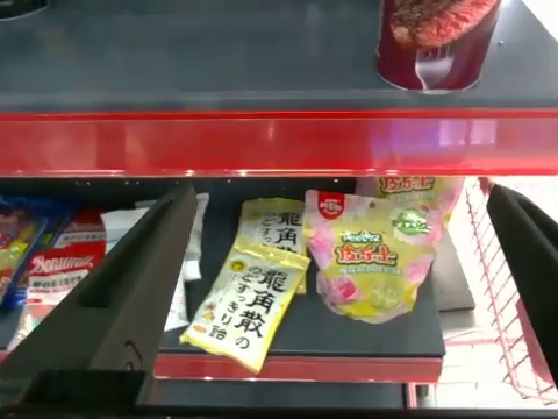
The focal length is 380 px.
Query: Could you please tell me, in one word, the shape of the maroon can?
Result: Cylindrical
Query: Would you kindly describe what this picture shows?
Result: Two dark shelves with red front edges hold colorful snack or candy bags below and a can above, with dark gripper fingers at the sides of the view.
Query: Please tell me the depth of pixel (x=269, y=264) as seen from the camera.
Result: 629 mm
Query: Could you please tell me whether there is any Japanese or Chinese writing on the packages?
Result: Yes, there is.
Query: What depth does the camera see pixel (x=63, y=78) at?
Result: 269 mm
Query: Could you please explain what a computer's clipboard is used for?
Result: It temporarily holds copied or cut content so that it can be pasted elsewhere.
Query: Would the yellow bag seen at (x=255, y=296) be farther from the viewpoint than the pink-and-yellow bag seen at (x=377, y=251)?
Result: yes
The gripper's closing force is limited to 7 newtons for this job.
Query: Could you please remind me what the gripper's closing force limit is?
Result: The closing force is limited to 7 newtons.
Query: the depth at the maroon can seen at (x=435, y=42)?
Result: 198 mm
